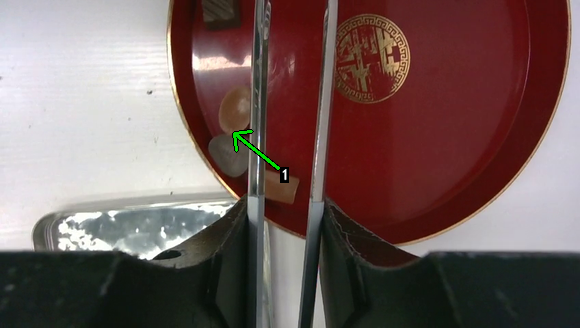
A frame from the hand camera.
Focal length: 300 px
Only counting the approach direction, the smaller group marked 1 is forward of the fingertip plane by 7.6 centimetres.
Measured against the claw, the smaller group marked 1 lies left.
